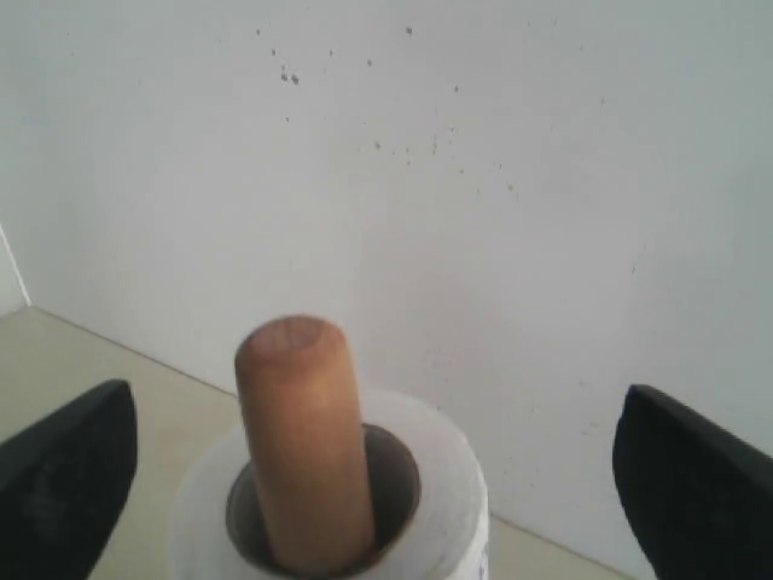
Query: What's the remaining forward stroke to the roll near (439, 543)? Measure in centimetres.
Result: 0.6 centimeters.
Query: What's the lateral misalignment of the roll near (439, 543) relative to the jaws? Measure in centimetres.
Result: Right by 1.3 centimeters.
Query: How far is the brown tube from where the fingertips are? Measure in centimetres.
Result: 1.8 centimeters.
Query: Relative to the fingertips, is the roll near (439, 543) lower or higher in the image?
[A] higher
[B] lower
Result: [B] lower
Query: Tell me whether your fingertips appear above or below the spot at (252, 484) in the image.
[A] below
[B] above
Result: [B] above
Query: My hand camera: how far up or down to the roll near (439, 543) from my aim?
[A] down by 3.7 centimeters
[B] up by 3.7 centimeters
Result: [A] down by 3.7 centimeters
